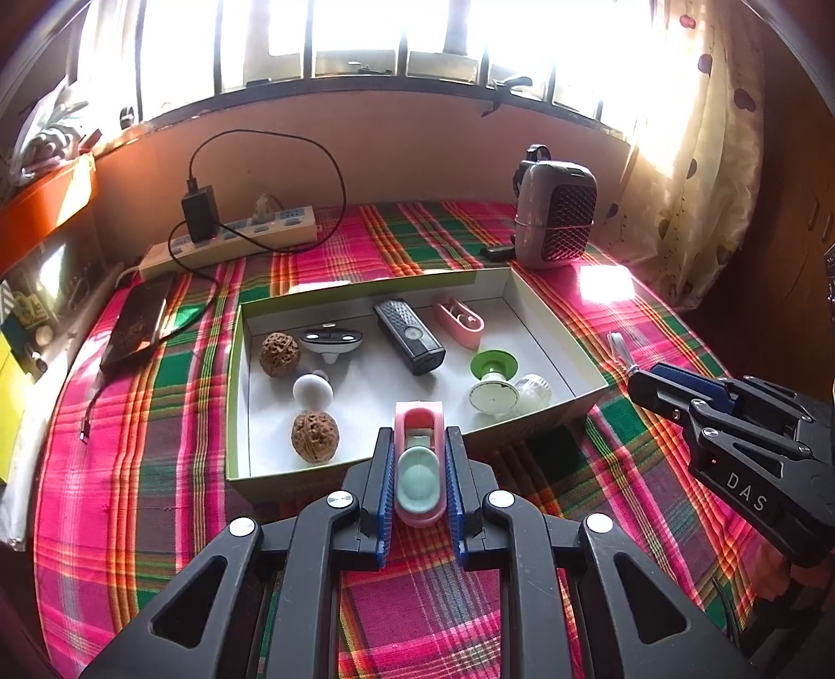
### Ignore everything else; how wide is the black remote at pixel x=418, y=347? No need to be exact.
Probably around 3 centimeters.

### Between the pink clip at pixel x=456, y=319 and the black remote at pixel x=418, y=347, which is further from where the shot was taken?
The more distant is the pink clip.

### Could you estimate how far the green-and-white round gadget at pixel x=494, y=395 is from the camera? No need to be exact.
The depth is 20 centimeters.

### How far is the box at pixel x=369, y=378 from me, looking through this camera? No need to be exact.
23 centimeters, roughly.

